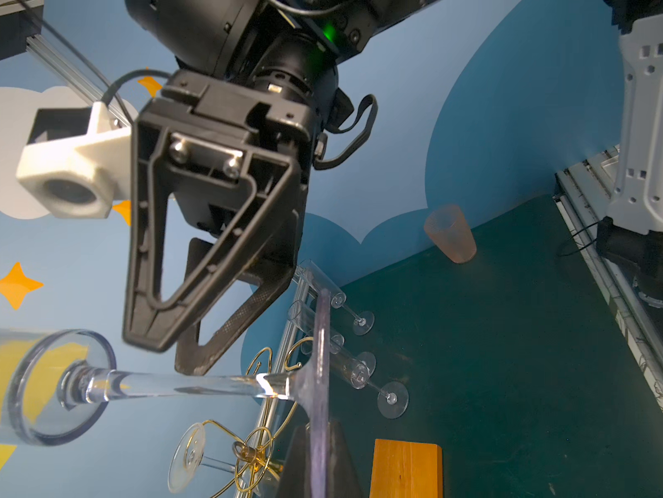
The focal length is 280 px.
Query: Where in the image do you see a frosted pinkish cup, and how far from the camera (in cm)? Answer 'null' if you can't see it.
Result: (450, 235), 61.9 cm
